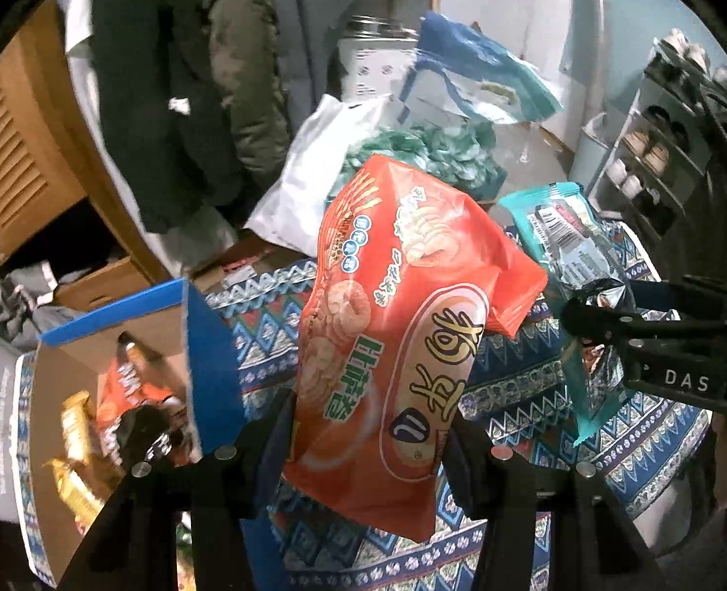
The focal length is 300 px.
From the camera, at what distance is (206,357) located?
0.20 meters

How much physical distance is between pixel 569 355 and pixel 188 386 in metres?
0.23

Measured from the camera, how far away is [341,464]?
0.09m

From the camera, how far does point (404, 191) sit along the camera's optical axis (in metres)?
0.12

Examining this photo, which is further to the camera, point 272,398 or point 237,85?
point 237,85

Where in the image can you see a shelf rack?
(657, 148)

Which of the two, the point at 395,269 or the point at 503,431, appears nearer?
the point at 395,269

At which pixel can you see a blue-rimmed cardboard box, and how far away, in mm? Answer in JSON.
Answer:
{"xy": [211, 359], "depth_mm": 212}

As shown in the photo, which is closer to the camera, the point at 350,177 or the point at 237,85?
the point at 237,85

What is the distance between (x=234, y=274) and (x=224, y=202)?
187 mm

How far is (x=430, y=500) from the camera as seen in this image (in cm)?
8.7

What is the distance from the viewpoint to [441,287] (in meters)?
0.10

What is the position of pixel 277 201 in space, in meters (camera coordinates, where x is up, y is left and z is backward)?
(0.146, 0.132, -0.435)

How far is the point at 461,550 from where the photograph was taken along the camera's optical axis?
180 mm

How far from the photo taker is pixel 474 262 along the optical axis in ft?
0.34

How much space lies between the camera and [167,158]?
360mm

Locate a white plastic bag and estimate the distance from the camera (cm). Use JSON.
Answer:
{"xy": [309, 183], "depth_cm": 40.9}

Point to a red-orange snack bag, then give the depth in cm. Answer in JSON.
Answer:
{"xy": [393, 330], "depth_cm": 9.9}

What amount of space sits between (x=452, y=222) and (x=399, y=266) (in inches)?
1.13

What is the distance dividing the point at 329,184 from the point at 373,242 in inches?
13.11

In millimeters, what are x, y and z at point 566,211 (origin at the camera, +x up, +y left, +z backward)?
(55, -126, -152)

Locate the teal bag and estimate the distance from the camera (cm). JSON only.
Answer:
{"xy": [574, 251], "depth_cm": 14.1}
